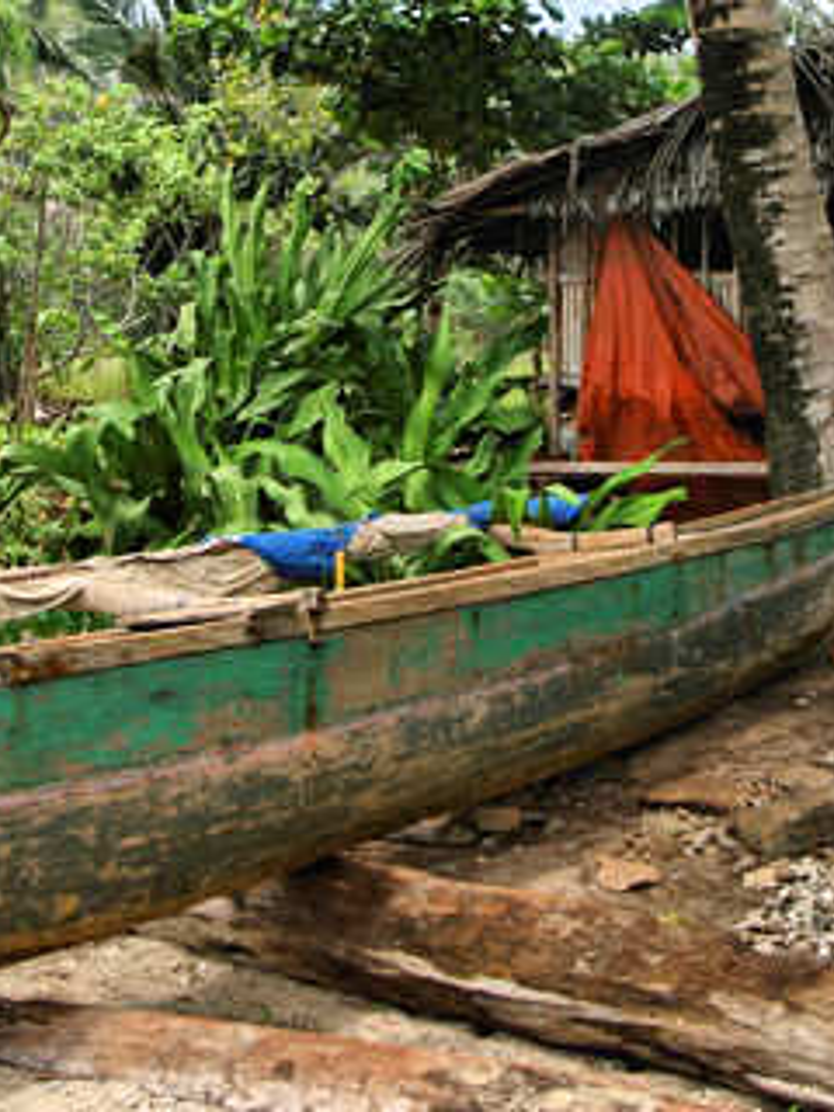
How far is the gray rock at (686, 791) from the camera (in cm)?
443.0
